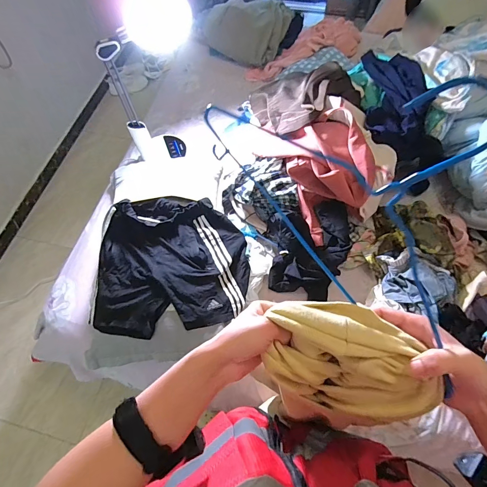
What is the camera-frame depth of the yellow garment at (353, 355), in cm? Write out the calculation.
Edge pixels: (263, 364), (442, 378)
Physical size across the line of sight ≈ 19.7 cm
Apparent size = √((442 - 263)² + (378 - 364)²) = 180 px
Focal length ≈ 320 px
Depth = focal length · physical size / apparent size = 320 · 19.7 / 180 = 35.0 cm
